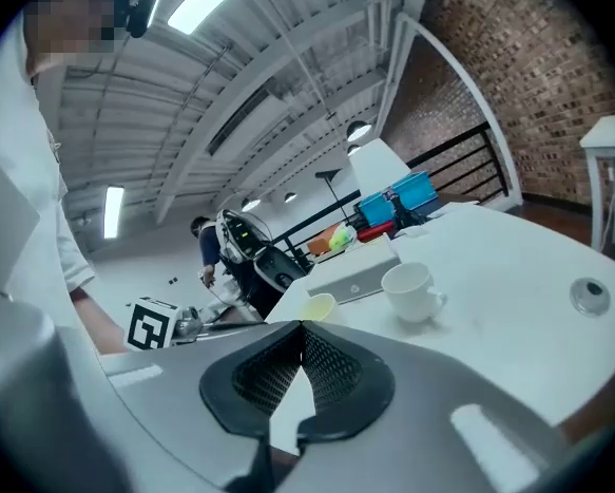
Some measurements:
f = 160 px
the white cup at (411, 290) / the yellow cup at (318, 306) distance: 175 mm
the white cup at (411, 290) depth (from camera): 195 mm
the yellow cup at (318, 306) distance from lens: 306 mm
